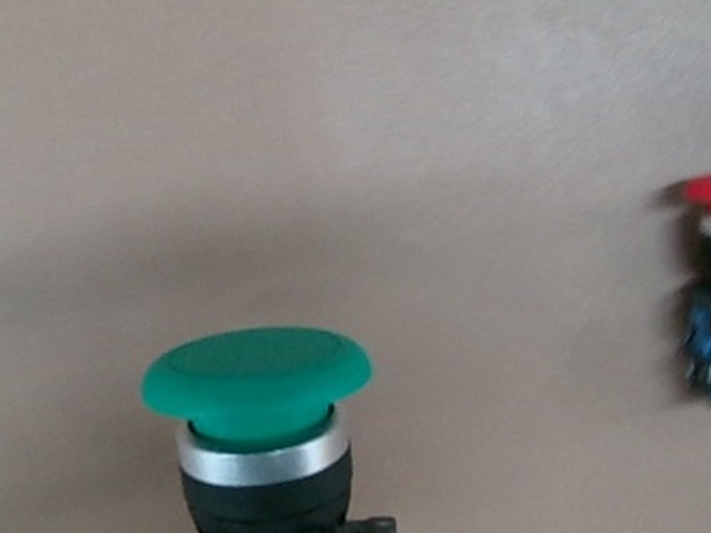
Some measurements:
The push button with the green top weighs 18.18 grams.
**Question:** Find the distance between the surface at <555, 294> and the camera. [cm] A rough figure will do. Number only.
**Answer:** 30

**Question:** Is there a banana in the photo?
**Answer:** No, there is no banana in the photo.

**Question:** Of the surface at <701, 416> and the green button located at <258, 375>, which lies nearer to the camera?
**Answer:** green button located at <258, 375>

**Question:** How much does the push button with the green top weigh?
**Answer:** The push button with the green top weighs 18.18 grams.

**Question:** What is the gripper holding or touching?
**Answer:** No gripper can be seen in the photo, and nothing is seen being held.

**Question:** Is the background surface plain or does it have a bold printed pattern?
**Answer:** Plain, no bold pattern

